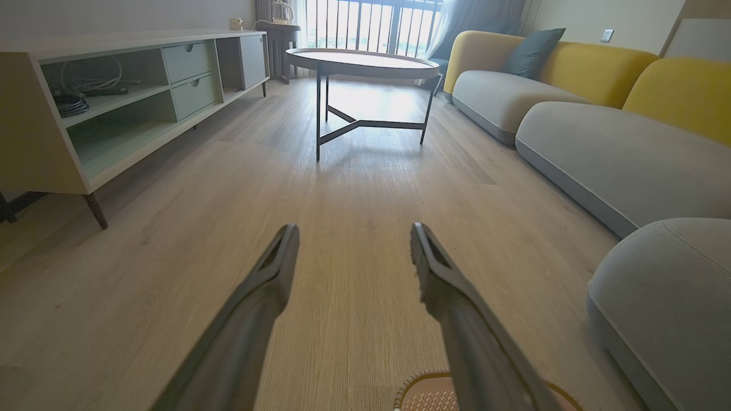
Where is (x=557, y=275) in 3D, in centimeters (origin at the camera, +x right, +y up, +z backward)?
(59.1, -23.9, -83.8)

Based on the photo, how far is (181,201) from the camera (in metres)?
1.040

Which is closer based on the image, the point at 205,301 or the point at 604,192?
the point at 205,301

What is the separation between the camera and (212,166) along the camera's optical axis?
1283 millimetres

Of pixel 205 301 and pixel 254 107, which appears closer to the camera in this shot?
pixel 205 301

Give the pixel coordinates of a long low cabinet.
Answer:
[114,108]

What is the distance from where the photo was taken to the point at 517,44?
2445 millimetres

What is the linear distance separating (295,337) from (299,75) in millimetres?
3245

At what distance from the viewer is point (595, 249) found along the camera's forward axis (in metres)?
0.956

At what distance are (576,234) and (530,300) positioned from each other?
45.6cm

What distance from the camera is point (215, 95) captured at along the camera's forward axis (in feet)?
4.901

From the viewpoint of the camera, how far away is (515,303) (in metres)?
0.738

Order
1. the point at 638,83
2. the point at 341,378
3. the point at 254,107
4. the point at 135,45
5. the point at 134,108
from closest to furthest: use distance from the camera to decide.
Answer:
the point at 341,378 < the point at 135,45 < the point at 134,108 < the point at 638,83 < the point at 254,107

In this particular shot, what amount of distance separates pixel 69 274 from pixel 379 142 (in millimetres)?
1415

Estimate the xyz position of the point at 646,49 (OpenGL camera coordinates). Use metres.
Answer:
(1.821, 0.947, -1.699)

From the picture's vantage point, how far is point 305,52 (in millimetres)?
1422

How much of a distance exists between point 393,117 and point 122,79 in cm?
160.6

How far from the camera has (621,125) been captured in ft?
3.617
